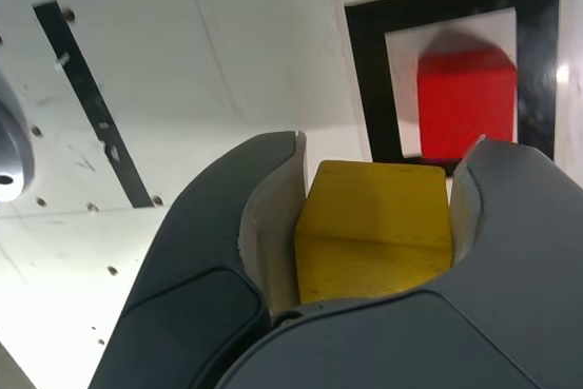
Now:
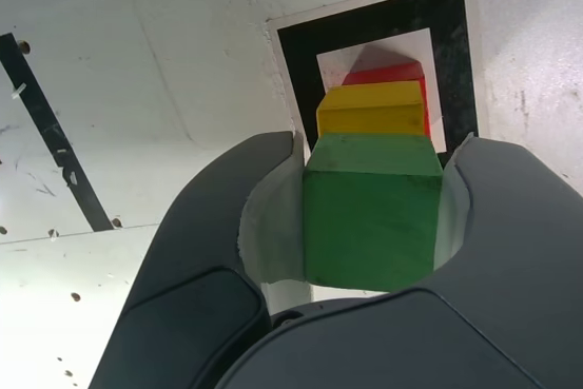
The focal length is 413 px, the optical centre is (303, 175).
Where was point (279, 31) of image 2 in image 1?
[347, 7]
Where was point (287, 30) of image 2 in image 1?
[355, 7]
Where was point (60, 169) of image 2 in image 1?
[102, 143]
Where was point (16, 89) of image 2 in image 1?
[58, 58]
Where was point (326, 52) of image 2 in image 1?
[395, 31]
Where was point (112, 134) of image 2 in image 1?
[157, 110]
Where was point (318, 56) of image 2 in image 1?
[387, 35]
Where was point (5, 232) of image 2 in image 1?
[44, 204]
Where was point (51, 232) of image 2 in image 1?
[90, 206]
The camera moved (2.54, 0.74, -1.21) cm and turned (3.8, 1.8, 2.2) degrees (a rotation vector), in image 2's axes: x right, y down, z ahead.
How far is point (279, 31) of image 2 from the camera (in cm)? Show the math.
Match in image 1: (347, 7)
Lens distortion: small
Corrected for the turn = (347, 7) rotated by (-3.8, -1.8, -2.2) degrees = (327, 37)
Shift in x = 327 - 279 = 48 px
Pixels from centre = 327 - 303 = 24 px
Depth = (focal length * move right - pixels from centre * move ahead) / shift = (413 * 2.54 - 24 * (-1.21)) / 48 = (1049.02 - (-29.04)) / 48 = 1078.06 / 48 = 22.5 cm
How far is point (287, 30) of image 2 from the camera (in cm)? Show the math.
Match in image 1: (355, 7)
Lens distortion: small
Corrected for the turn = (355, 7) rotated by (-3.8, -1.8, -2.2) degrees = (335, 37)
Shift in x = 335 - 287 = 48 px
Pixels from centre = 335 - 303 = 32 px
Depth = (focal length * move right - pixels from centre * move ahead) / shift = (413 * 2.54 - 32 * (-1.21)) / 48 = (1049.02 - (-38.72)) / 48 = 1087.74 / 48 = 22.7 cm
